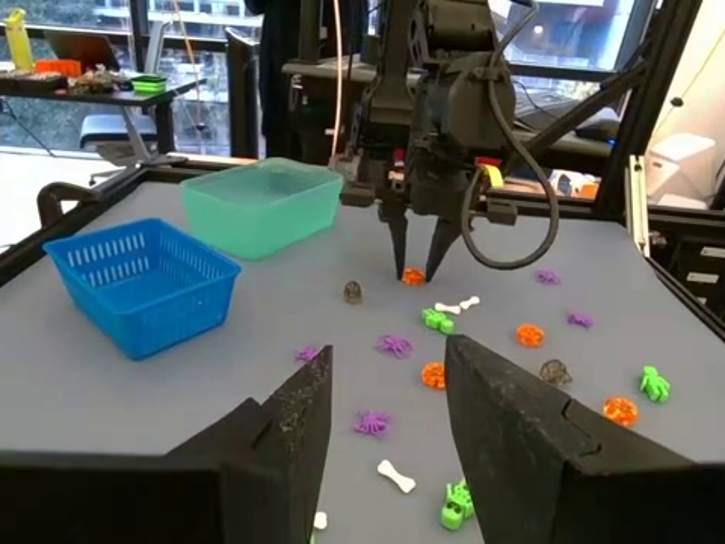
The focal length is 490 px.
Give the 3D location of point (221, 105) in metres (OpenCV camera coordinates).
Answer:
(-0.913, -1.075, 3.102)

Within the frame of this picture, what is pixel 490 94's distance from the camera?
0.405 metres

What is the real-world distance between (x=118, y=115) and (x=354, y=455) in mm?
2834

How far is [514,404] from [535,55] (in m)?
3.720

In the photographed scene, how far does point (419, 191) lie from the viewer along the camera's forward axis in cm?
46.3

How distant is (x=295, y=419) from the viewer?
68mm

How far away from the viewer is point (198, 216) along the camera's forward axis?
565 mm

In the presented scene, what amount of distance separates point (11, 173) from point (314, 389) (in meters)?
3.797

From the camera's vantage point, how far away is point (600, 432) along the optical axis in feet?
0.214

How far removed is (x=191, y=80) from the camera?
2.222 metres

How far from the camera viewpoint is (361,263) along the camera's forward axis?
57.2cm

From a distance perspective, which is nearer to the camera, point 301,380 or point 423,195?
point 301,380

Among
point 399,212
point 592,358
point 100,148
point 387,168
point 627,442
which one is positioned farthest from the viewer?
point 100,148

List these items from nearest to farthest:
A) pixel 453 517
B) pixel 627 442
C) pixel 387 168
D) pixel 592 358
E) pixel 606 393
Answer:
1. pixel 627 442
2. pixel 453 517
3. pixel 606 393
4. pixel 592 358
5. pixel 387 168

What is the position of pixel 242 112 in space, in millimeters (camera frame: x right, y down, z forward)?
(-552, -728, 2209)

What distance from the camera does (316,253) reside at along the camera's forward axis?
1.918ft

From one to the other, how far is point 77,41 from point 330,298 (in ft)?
7.331

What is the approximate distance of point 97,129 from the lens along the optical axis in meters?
2.441

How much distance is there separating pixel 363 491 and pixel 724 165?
3.744 metres

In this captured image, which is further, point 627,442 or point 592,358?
point 592,358

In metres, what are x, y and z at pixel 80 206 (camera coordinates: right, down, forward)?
(-0.360, -0.084, 0.601)

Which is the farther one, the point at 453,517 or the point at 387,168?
the point at 387,168

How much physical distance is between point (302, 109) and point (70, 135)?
111.37 inches
